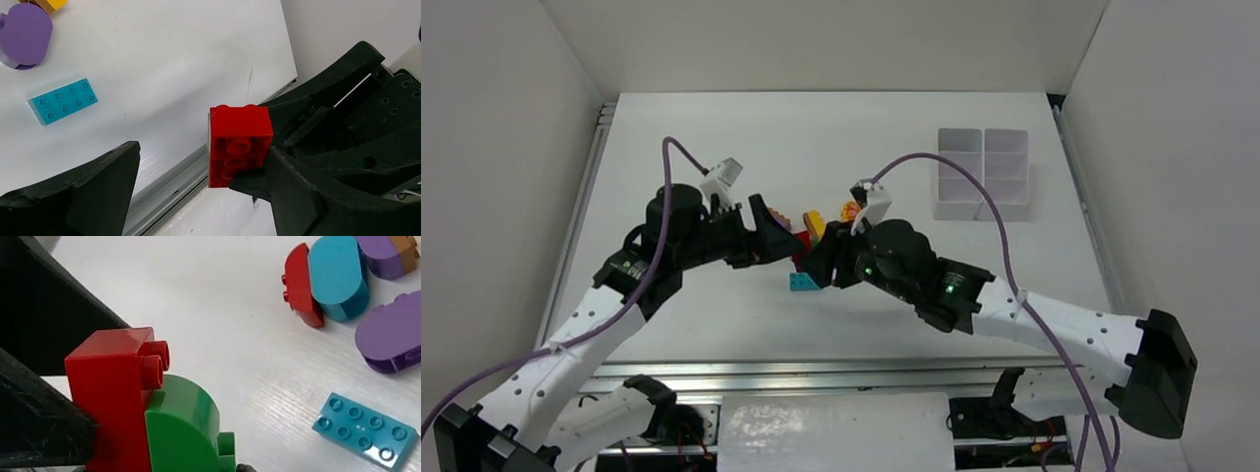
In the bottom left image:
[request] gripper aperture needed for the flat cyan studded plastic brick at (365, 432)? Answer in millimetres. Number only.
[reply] 31
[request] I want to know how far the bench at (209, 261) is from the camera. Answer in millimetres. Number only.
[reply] 449
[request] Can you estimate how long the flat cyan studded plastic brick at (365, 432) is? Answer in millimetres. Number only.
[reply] 66
